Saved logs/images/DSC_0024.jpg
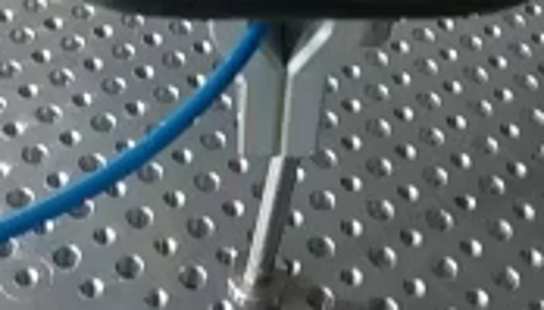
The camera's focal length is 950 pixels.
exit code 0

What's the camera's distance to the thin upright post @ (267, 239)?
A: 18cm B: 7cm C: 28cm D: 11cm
C
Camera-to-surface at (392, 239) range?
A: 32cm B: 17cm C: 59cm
A
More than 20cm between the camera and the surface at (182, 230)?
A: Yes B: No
A
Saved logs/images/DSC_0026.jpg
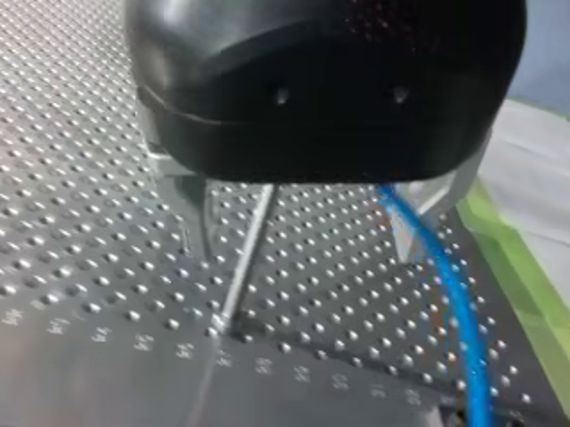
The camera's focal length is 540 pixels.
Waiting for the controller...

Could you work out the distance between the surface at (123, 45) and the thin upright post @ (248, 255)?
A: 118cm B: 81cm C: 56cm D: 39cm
D
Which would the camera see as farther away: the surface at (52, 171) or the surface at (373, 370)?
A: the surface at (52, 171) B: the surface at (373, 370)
A
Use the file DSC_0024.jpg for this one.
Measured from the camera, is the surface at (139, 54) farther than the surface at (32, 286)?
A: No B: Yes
B
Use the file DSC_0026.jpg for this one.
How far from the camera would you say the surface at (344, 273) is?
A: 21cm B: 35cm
B
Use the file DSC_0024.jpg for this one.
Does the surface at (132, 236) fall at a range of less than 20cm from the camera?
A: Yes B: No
B
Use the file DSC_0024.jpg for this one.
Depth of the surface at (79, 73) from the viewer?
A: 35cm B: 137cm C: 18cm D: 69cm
A
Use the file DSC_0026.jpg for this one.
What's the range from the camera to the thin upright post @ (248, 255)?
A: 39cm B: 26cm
B
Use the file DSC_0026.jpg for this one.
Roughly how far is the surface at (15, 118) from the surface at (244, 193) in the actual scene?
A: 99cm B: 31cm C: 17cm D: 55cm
C
